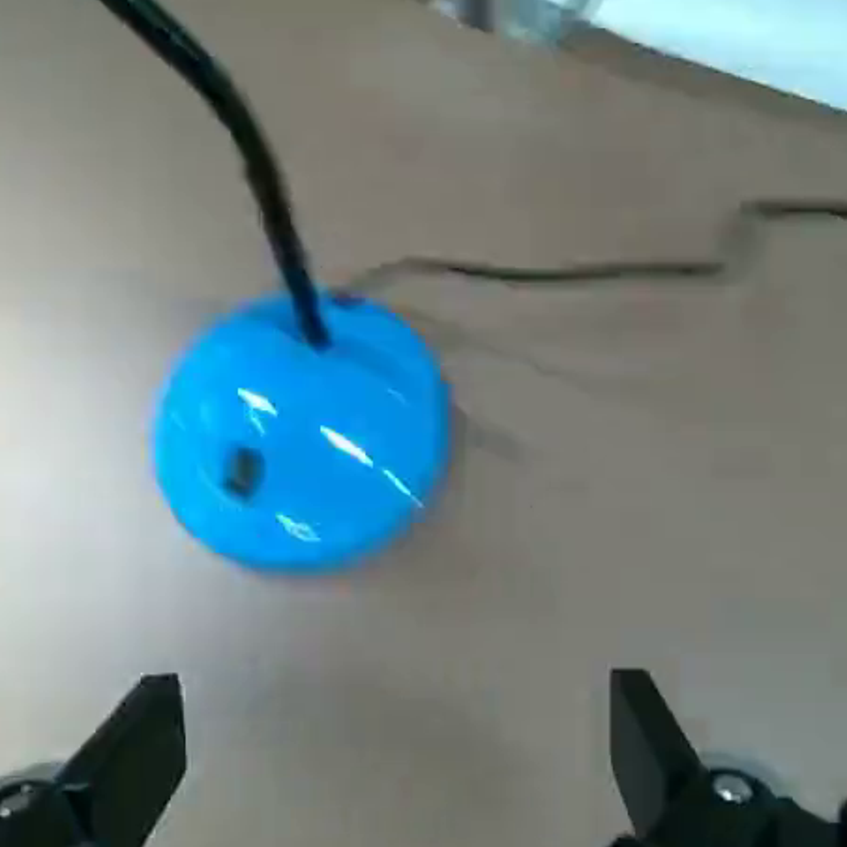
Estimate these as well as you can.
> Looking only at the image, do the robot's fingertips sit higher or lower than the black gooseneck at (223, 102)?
lower
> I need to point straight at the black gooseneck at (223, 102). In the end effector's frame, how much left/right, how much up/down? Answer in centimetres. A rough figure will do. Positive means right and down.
[-6, -14]
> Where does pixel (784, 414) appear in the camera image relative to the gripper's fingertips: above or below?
above
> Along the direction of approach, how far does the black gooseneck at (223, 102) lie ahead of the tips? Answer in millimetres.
83
